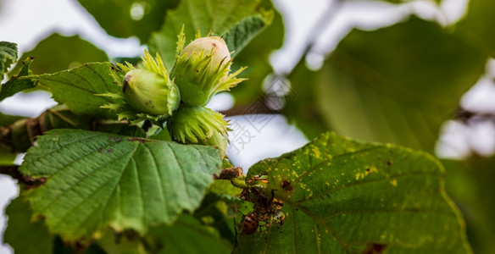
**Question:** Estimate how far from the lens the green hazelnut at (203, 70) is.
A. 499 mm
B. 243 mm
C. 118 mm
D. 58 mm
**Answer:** B. 243 mm

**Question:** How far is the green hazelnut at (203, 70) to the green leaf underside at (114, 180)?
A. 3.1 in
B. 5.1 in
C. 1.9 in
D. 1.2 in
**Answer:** C. 1.9 in

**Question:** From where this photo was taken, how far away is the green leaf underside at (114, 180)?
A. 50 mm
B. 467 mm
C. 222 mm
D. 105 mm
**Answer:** C. 222 mm

